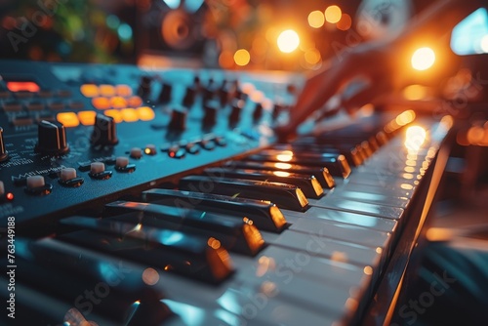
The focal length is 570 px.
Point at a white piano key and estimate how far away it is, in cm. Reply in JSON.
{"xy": [344, 218], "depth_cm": 26.9}
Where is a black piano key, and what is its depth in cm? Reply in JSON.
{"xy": [160, 254], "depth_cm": 21.5}
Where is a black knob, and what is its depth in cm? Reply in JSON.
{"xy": [51, 138], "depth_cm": 27.5}
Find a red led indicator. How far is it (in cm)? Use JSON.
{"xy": [22, 87], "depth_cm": 33.6}
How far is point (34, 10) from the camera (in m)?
0.44
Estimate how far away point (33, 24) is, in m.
0.44
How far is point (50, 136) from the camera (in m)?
0.28
